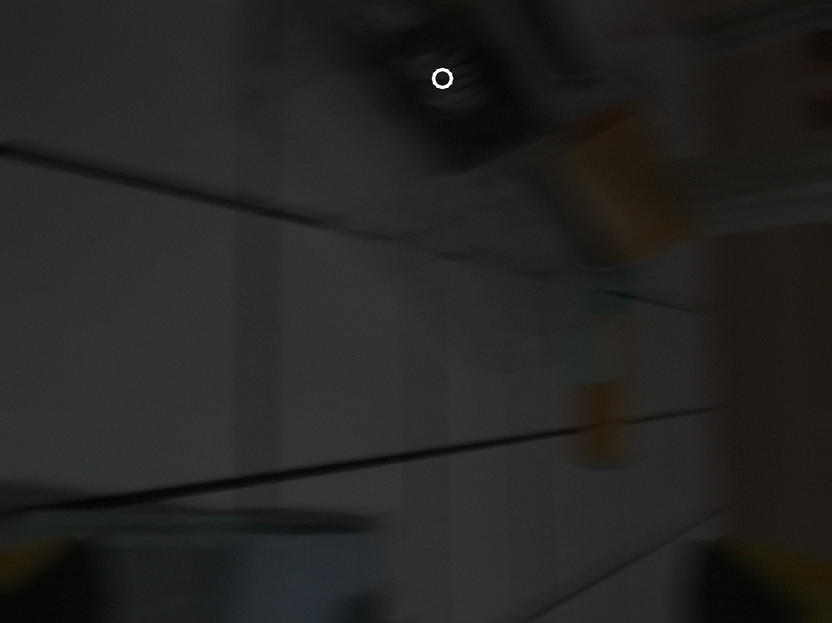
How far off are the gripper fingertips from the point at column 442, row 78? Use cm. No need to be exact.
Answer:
21 centimeters
